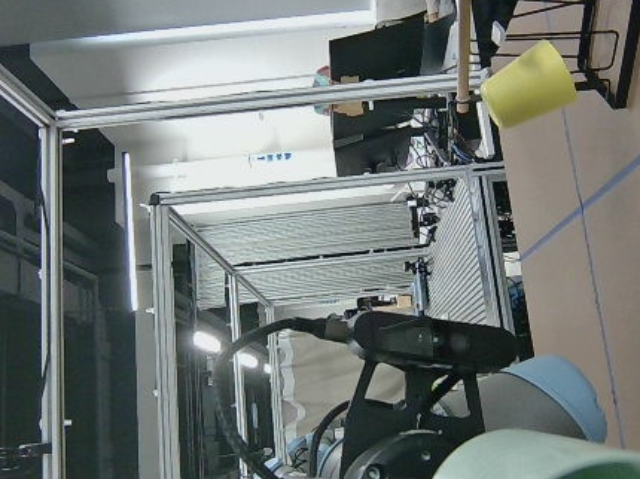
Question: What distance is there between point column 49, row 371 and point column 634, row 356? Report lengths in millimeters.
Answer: 1025 millimeters or so.

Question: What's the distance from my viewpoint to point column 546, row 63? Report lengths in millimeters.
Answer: It's 714 millimeters away.

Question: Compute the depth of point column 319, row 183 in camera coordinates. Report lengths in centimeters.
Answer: Somewhere near 211.7 centimeters.

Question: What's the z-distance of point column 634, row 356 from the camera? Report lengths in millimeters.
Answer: Maybe 813 millimeters.

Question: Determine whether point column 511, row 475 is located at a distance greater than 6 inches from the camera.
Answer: yes

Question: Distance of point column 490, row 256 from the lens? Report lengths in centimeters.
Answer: 201.2 centimeters from the camera.

